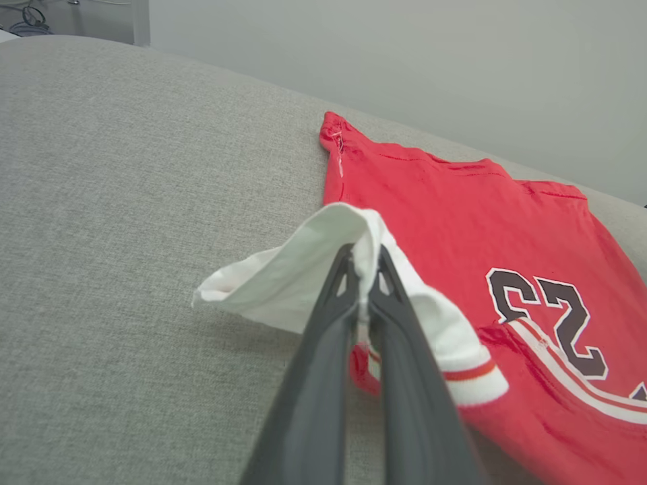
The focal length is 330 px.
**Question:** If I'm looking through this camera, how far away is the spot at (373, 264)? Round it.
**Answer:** 4 inches.

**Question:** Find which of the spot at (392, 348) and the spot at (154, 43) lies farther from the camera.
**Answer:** The spot at (154, 43).

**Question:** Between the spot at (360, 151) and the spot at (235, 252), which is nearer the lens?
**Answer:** The spot at (235, 252).

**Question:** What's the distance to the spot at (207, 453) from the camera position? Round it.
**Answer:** 6 inches.

